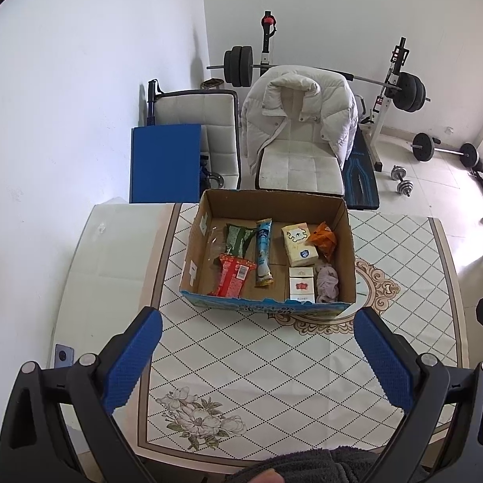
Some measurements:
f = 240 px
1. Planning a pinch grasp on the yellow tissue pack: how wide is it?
5.9 cm
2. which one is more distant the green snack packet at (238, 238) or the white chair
the white chair
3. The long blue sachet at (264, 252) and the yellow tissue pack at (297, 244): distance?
8.2 cm
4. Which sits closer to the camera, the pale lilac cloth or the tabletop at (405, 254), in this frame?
the pale lilac cloth
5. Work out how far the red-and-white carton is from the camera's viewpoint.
53.7 cm
